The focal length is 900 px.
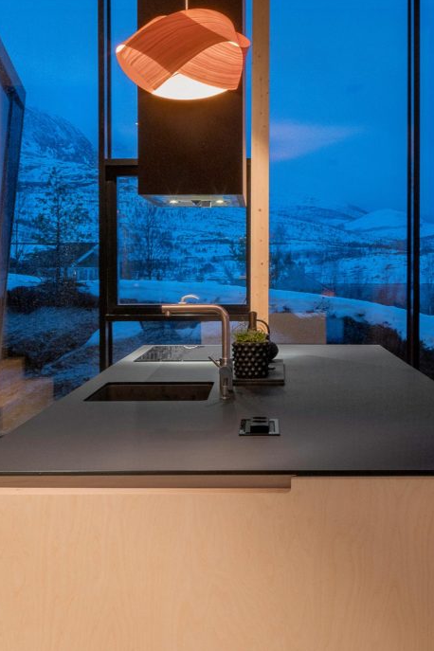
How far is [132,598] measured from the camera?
5.74ft

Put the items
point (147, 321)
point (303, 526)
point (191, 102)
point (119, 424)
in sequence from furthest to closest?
point (147, 321)
point (191, 102)
point (119, 424)
point (303, 526)

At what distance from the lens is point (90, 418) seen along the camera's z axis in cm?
238

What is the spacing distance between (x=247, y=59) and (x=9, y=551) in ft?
15.2

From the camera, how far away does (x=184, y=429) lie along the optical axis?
2.19m

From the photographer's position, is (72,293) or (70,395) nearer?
(70,395)

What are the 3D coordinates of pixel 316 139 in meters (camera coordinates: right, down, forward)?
(0.72, -1.33, 6.43)

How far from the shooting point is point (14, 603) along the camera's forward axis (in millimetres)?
1756

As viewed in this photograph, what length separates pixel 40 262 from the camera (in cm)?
625

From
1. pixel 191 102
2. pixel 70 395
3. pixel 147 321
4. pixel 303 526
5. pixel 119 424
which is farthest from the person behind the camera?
pixel 147 321

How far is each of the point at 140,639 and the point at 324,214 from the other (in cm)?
487

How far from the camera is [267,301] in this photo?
590 centimetres

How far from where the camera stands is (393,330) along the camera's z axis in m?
6.22

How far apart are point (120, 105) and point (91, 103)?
0.66 feet

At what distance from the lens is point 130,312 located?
20.3 feet

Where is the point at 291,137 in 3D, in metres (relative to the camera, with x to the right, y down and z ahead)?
(0.53, -1.34, 6.40)

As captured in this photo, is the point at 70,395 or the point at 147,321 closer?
the point at 70,395

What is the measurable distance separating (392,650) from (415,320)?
4.63 m

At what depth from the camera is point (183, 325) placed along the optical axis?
6.12 m

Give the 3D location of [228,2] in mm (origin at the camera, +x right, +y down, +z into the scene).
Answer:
(50, -1332, 3714)

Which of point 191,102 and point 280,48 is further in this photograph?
point 280,48

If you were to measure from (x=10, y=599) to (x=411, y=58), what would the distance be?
17.5 feet

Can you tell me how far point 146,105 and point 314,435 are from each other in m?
2.13
